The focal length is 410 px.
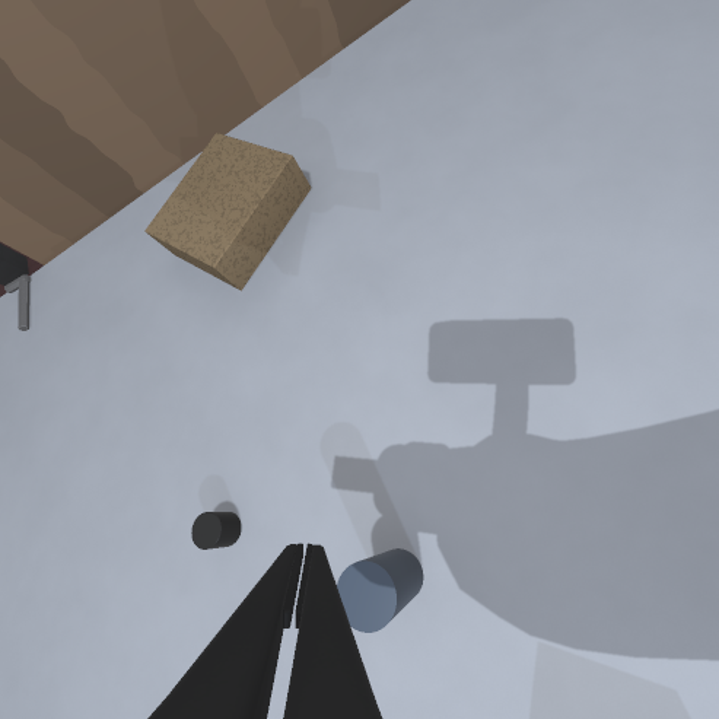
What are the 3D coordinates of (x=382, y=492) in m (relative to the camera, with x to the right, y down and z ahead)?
(0.014, 0.080, 0.247)

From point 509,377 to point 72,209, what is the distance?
24.16 inches

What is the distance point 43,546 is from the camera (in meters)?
0.310

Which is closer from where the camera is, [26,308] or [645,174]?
[645,174]

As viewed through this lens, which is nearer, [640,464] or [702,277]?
[640,464]

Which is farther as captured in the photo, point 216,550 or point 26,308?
point 26,308

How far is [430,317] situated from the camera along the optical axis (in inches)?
10.84

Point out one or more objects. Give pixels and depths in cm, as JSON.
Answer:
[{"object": "hex key", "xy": [22, 299], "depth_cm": 40.9}, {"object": "cylinder", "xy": [379, 588], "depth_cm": 17.0}, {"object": "box", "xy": [231, 207], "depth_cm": 31.5}]

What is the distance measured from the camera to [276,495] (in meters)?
0.267

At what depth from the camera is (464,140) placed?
1.034ft

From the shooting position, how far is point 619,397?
0.742 ft

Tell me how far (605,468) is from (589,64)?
0.285 meters

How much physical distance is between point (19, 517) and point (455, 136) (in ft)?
1.499

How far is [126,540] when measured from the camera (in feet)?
0.951

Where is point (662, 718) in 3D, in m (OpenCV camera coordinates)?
(0.131, 0.155, 0.180)

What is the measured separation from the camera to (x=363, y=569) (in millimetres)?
174

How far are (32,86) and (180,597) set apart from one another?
0.536 metres

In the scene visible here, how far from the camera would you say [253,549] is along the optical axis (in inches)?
10.22
